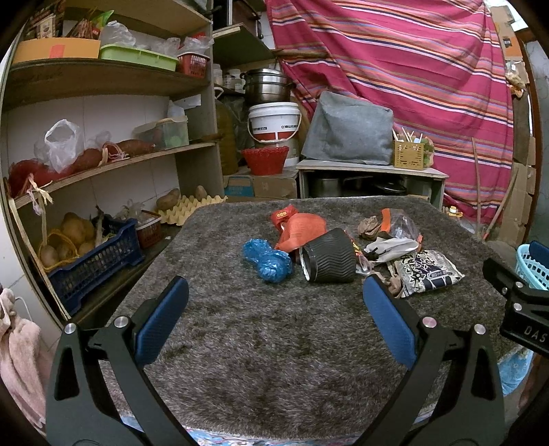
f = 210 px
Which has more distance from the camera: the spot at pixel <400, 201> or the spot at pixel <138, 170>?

the spot at pixel <138, 170>

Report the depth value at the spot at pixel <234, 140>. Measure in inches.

43.0 inches

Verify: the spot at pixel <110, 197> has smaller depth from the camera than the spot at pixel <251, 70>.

yes

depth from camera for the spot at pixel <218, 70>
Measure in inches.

40.2 inches

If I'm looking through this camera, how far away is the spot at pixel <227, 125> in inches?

39.4 inches

